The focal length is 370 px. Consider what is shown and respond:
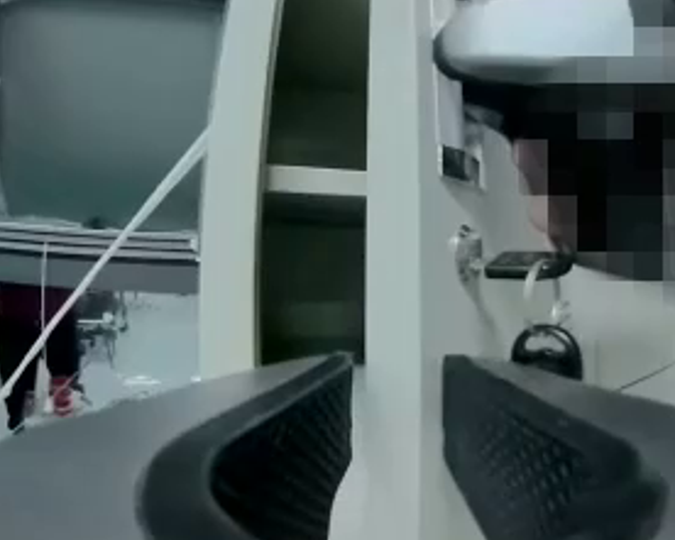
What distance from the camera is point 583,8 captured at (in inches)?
2.77

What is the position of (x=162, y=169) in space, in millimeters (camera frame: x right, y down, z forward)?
(-499, -263, 984)

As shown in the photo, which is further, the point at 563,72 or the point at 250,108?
the point at 250,108

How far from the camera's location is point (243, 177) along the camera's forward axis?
21.7cm

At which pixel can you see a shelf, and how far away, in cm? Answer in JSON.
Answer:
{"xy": [316, 123], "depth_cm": 61.2}

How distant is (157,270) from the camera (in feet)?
2.689

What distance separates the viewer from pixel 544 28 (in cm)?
7.7

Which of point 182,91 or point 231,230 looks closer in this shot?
point 231,230

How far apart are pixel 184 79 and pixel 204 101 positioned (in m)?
0.086

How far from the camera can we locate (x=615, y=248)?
0.123m

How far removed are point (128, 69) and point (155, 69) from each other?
7.8 centimetres

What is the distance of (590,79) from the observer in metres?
0.077

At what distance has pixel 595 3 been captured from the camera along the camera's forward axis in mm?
68

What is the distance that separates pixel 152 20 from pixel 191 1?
12.8 cm

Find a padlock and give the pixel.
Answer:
(546, 348)

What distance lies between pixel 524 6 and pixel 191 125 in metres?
1.062

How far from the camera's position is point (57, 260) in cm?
73.9

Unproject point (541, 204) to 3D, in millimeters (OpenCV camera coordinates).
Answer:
(80, -23, 129)

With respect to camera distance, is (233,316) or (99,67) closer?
(233,316)
